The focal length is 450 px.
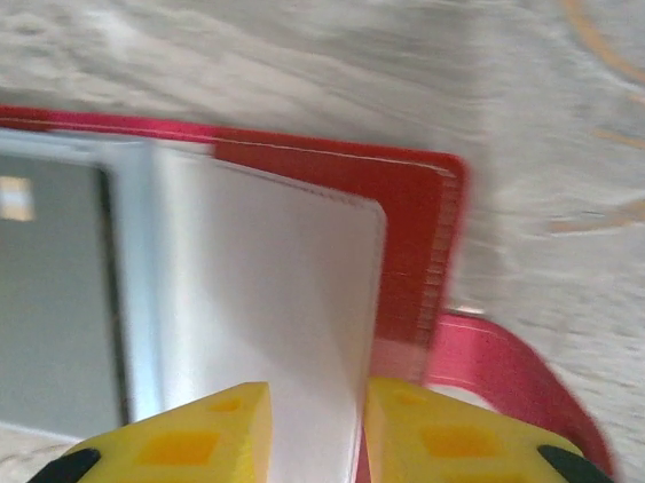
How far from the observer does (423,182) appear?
10.2 cm

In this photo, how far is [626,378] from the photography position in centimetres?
11.5

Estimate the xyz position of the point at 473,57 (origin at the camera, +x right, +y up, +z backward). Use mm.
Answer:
(32, 39, -94)

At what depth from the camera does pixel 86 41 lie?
0.341ft

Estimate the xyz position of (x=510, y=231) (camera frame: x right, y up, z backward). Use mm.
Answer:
(44, 2, -106)

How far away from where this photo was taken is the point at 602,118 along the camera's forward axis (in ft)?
0.309

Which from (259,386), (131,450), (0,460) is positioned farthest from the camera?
(0,460)

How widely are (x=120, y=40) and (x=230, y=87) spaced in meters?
0.029

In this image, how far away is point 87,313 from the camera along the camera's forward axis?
12.1cm

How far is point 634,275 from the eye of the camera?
0.105 meters

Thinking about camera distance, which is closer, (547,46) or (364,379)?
(547,46)

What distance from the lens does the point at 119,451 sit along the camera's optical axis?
0.064 metres

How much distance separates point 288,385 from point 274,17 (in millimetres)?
91

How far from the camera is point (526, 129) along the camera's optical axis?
0.097 metres

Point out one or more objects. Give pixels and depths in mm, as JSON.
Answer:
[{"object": "raised pale pocket leaf", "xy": [276, 300], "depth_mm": 113}, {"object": "card", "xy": [31, 287], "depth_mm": 120}]

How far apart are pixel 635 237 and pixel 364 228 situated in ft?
0.201

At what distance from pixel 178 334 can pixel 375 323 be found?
0.173 ft

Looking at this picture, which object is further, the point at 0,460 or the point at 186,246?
the point at 0,460
